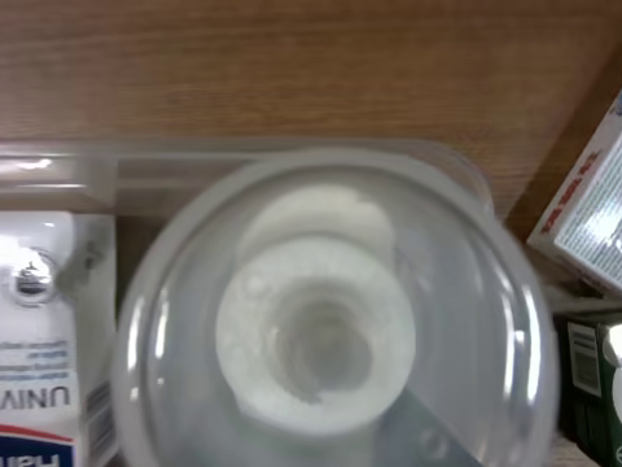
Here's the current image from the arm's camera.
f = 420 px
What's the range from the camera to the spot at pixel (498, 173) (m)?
From the lens, the spot at pixel (498, 173) is about 0.205 m away.
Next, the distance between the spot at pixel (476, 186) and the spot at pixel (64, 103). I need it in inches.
The 3D distance between the spot at pixel (476, 186) and the spot at pixel (64, 103) comes to 8.0 in.
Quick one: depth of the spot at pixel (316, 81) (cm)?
The spot at pixel (316, 81) lies at roughly 20.6 cm from the camera.
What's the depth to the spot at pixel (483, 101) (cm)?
The camera is separated from the spot at pixel (483, 101) by 20.7 cm.
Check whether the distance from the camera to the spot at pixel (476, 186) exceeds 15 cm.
yes
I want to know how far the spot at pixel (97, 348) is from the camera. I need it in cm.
The depth of the spot at pixel (97, 348) is 16.5 cm.
